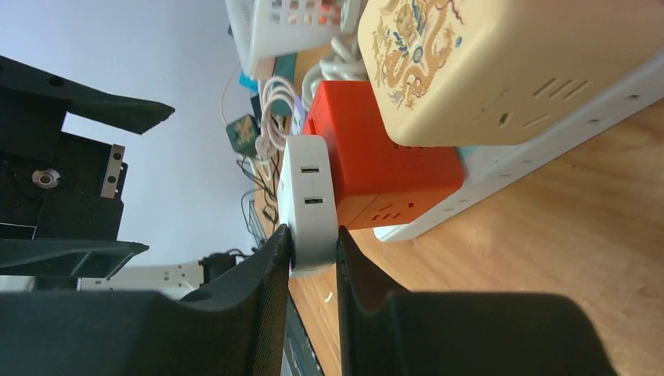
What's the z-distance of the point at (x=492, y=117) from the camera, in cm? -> Maybe 9.9cm.
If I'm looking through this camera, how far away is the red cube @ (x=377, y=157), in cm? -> About 13.7cm.
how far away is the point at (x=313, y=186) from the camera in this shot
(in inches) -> Somewhere near 5.0in.
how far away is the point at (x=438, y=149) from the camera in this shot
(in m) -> The point at (x=438, y=149) sits about 0.147m away.
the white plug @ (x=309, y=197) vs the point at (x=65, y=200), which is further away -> That would be the point at (x=65, y=200).
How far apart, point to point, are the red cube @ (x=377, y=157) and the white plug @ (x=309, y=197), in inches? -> 1.3in
